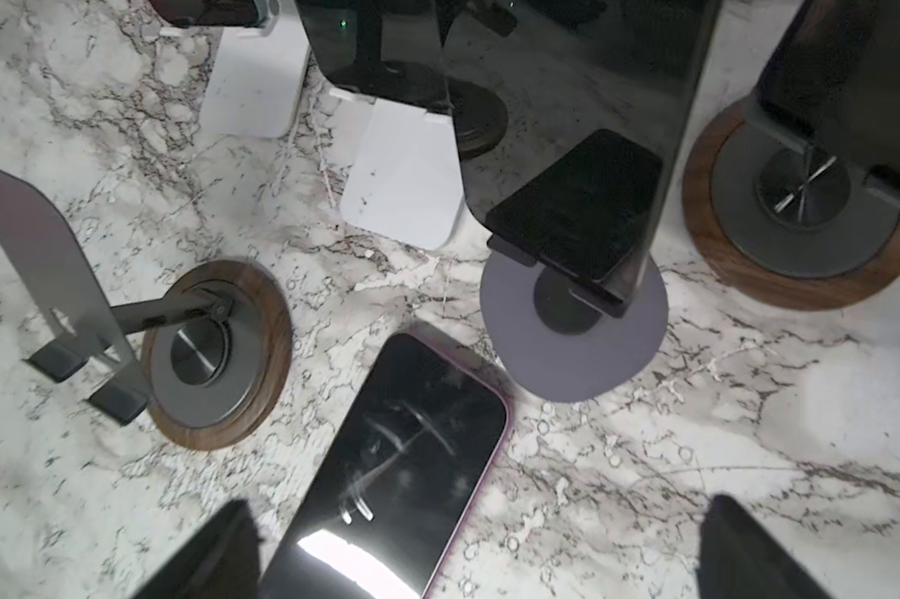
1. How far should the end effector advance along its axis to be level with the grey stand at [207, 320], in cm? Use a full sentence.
Counting only the direction the gripper points, the grey stand at [207, 320] is ahead of the jaw tips by 18.7 cm.
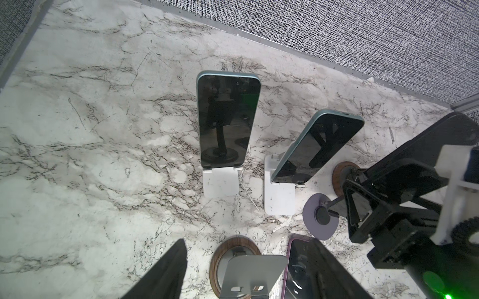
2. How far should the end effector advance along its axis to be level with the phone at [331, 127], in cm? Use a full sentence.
Counting only the direction the gripper points, the phone at [331, 127] is ahead of the jaw tips by 13.1 cm.
